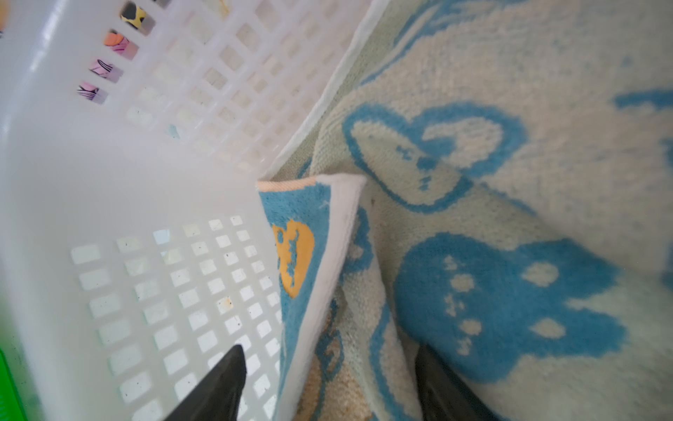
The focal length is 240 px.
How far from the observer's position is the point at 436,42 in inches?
2.65

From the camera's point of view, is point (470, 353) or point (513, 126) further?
point (470, 353)

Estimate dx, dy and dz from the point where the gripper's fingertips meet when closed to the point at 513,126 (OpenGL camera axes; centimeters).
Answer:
(4.6, 7.3, 3.6)

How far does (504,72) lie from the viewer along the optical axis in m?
0.058

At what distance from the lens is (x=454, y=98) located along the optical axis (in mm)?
65

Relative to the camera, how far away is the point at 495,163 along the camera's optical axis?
0.062 meters

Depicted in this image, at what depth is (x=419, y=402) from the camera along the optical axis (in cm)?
8.7

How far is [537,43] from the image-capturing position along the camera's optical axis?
0.055 m

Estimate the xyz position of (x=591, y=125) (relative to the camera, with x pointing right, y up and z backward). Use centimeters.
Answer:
(5.7, 2.0, -5.1)

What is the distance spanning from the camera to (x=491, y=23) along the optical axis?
0.060 metres

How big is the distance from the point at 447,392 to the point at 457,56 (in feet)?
0.288

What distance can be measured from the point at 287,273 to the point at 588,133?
0.105 metres

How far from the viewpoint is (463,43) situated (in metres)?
0.063

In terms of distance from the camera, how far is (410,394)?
81 millimetres

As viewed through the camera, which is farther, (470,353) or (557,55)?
(470,353)

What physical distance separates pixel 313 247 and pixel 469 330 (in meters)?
0.064

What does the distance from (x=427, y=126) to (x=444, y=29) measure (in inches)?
0.96

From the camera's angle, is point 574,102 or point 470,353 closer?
point 574,102

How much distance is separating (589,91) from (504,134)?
16 millimetres

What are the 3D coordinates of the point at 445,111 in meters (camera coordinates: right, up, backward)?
(0.033, 0.029, -0.067)

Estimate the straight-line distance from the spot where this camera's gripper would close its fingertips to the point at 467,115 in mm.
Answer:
91

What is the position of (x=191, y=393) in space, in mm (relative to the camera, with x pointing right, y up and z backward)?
(-40, -46, -68)

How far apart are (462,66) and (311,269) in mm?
77
